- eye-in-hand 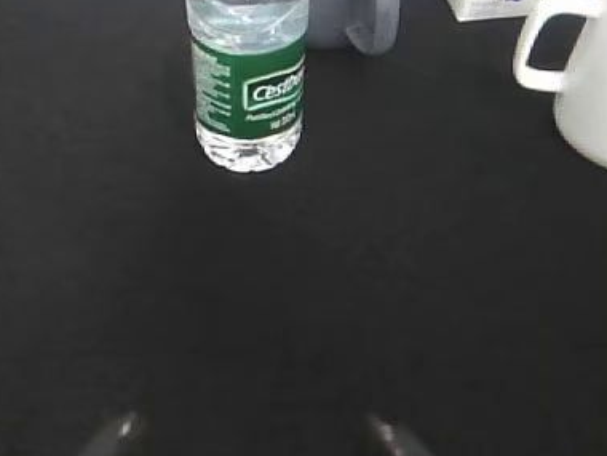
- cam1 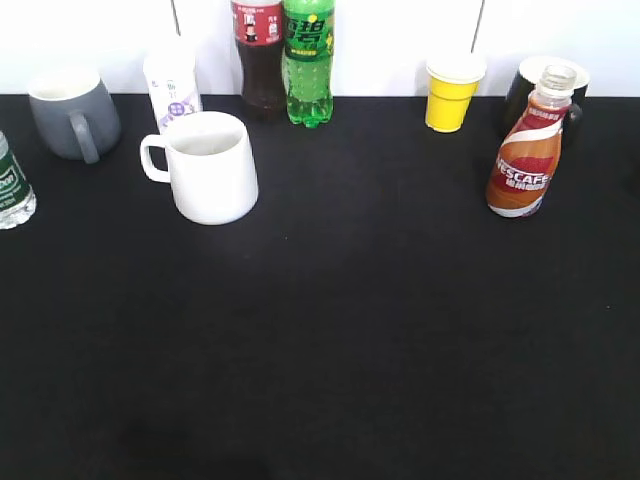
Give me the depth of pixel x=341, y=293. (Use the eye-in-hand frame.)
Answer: 365mm
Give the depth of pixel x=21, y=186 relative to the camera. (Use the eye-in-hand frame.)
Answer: 406mm
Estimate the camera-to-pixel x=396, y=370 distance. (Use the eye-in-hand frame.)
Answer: 335mm
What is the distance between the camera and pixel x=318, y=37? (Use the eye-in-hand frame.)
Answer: 500mm
